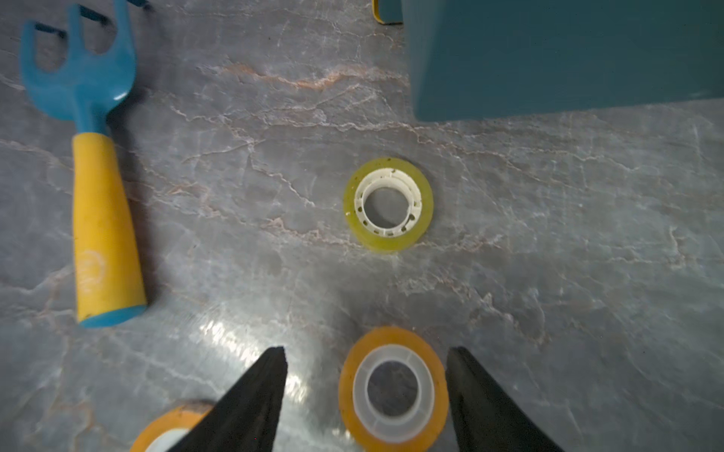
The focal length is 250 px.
> How should the TCP move, along its own three axes, to reach the blue rake near column 104, row 219? A rough figure will do.
Left: 14 centimetres, then up: 3 centimetres, then forward: 6 centimetres
> Measure the gap from the fingertips to the orange roll near column 393, row 387. A rough figure will do.
About 5 centimetres
> How far must the end effector travel sideways and vertically to aim directly at the yellow-green roll near column 387, row 206? A rough figure will do.
Right: 1 centimetre, then up: 3 centimetres
